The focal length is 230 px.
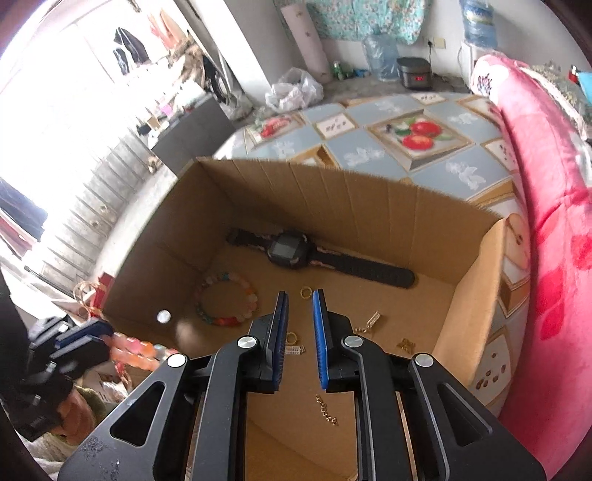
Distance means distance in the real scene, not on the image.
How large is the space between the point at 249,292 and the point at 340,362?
0.20 metres

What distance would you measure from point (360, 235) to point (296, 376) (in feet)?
0.47

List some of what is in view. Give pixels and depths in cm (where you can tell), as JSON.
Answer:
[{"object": "small gold ring", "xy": [305, 292]}, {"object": "orange-pink bead bracelet", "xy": [137, 352]}, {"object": "multicoloured bead bracelet", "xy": [226, 303]}, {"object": "black watch", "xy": [318, 260], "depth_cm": 24.3}]

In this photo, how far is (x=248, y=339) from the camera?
92 millimetres

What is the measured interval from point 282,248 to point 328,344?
0.18m

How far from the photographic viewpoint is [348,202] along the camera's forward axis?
17.0 centimetres

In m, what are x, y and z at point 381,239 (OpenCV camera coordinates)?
(0.068, -0.005, 0.187)

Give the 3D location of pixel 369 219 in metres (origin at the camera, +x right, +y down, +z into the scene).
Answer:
(0.053, -0.020, 0.174)

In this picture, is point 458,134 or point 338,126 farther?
point 338,126

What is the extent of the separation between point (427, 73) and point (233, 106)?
1.46m

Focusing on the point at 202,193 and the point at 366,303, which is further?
the point at 202,193

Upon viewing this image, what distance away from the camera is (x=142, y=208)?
1588mm

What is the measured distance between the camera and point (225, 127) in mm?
1361

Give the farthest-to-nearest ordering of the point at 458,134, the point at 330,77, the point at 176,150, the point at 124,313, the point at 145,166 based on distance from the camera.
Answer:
the point at 145,166, the point at 330,77, the point at 176,150, the point at 458,134, the point at 124,313

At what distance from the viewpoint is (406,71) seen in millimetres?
1020

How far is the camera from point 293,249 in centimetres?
25.0

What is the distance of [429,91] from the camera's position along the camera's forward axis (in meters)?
1.06

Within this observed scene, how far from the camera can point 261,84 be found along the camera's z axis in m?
1.38
